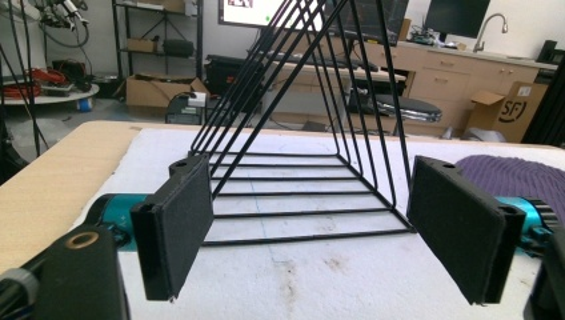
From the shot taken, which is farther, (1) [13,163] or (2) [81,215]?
(1) [13,163]

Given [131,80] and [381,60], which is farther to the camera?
[381,60]

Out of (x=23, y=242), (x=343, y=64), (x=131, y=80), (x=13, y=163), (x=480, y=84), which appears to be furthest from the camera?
(x=480, y=84)

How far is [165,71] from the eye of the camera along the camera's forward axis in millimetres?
3037

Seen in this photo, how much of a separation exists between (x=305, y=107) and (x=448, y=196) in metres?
2.02

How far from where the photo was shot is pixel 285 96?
196.1 cm

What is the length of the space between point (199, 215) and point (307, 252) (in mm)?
142

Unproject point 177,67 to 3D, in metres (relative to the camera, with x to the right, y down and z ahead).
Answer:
(-1.102, -0.972, 3.029)

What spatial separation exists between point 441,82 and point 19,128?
138.02 inches

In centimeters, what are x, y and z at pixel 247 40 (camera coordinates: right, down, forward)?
(-37.4, -124.9, 302.7)

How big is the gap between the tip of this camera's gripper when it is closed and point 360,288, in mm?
114

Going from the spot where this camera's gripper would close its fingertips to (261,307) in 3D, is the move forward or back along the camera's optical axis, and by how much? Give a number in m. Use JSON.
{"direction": "forward", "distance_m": 0.053}

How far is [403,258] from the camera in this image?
220mm

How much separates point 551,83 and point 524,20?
8.878 feet

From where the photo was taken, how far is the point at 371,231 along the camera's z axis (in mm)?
247

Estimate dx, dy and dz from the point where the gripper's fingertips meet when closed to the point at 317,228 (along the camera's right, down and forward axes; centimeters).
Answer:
(2.0, 5.0, 12.8)

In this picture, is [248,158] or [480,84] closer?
[248,158]

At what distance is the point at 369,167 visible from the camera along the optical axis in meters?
0.37

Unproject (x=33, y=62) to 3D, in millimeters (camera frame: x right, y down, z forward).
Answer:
(-2027, -797, 2338)

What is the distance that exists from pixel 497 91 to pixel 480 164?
3309mm

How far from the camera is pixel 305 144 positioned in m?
0.42

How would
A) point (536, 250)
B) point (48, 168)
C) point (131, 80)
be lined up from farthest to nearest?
point (131, 80) → point (48, 168) → point (536, 250)

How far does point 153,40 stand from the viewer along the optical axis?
287.5 centimetres

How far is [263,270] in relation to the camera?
19.2 cm

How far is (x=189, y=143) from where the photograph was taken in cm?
37.2

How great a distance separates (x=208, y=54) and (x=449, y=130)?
251.2cm

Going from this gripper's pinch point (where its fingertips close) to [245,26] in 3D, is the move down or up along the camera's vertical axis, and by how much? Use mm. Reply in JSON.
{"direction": "up", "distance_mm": 758}
